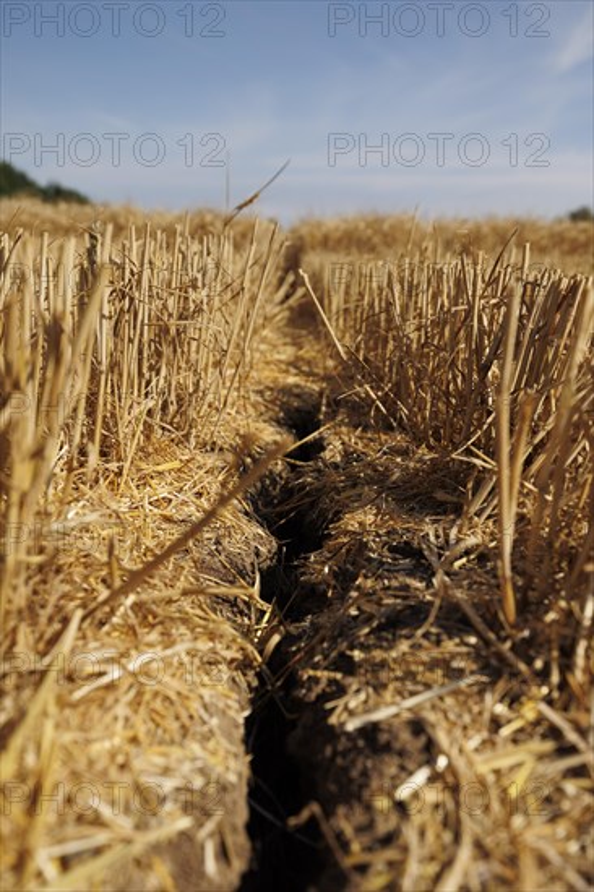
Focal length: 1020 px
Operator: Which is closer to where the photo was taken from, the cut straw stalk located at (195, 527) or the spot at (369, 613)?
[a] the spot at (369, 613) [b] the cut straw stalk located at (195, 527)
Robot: b
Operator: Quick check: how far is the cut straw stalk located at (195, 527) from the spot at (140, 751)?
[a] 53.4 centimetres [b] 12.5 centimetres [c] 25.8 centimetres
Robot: b
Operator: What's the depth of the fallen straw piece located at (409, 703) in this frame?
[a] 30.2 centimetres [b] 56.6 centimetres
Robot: b
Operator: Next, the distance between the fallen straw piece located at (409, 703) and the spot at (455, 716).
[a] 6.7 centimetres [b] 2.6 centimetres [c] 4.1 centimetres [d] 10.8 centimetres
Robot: b
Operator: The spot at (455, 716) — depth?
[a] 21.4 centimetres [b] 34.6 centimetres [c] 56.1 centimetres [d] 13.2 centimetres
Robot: c
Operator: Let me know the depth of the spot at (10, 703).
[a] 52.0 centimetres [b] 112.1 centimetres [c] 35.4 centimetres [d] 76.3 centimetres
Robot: a
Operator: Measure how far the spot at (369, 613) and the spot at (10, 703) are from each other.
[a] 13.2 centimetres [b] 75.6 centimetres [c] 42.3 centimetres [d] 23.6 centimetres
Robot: d
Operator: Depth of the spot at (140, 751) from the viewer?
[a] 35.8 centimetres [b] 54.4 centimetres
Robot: b
